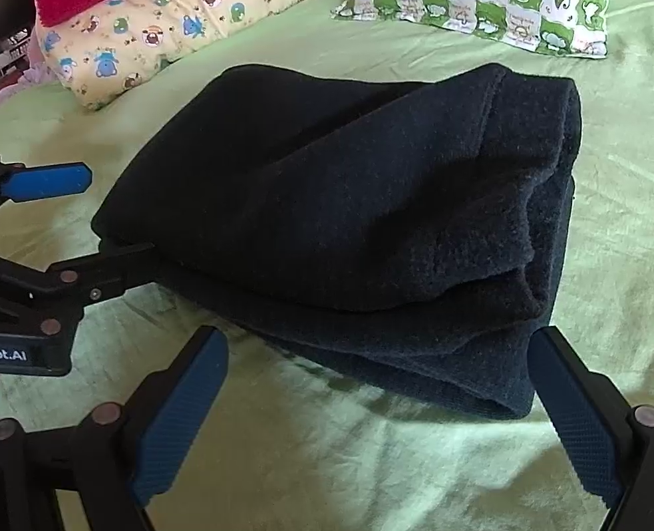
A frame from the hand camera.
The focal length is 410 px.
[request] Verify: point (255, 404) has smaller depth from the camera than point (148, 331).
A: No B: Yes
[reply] B
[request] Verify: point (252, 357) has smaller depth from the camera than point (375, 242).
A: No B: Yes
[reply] A
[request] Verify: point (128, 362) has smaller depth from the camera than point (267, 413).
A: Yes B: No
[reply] B
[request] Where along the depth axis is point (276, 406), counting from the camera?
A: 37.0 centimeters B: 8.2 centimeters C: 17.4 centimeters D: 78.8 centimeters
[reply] C
